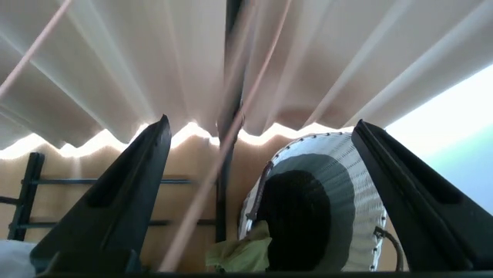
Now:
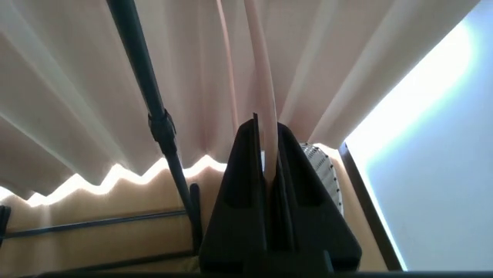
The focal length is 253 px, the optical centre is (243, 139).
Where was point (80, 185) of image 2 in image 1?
[109, 142]
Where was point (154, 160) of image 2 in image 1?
[183, 124]
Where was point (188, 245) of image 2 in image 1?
[210, 214]
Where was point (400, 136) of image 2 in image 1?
[456, 135]
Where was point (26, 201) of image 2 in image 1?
[58, 150]
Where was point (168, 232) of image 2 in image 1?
[192, 198]
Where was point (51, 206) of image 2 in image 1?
[81, 159]
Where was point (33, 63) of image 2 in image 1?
[74, 14]
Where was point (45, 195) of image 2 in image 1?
[76, 147]
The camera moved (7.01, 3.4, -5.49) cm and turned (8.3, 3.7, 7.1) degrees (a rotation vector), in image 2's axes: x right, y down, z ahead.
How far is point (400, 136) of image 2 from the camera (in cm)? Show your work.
In image 1: (456, 135)
Lens distortion: too large to triangulate
Depth ≈ 88.5 cm
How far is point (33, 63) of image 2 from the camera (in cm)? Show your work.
In image 1: (74, 14)
Lens distortion: small
Without the rotation = (74, 14) rotated by (-8.3, -3.7, -7.1) degrees = (47, 74)
Parallax in x = 47 - 33 = 14 px
Pixels from centre = 47 - 243 = -196 px
Depth = (focal length · move right - pixels from centre · move ahead) / parallax = (253 · 7.01 - (-196) · (-5.49)) / 14 = (1773.53 - 1076.04) / 14 = 697.49 / 14 = 49.8 cm
